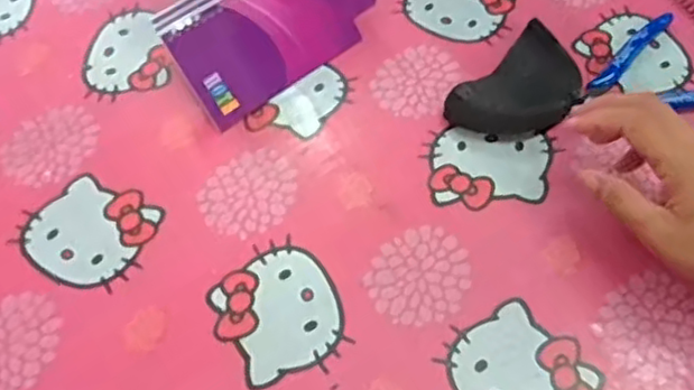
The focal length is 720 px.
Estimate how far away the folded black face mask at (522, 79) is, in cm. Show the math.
Opposite edges: (450, 126), (553, 35)
True size ≈ 9.8 cm
Size in the image = sqrt((553 - 450)^2 + (126 - 35)^2) = 137 px
Distance = focal length * true size / size in the image = 720 * 9.8 / 137 = 51.5 cm
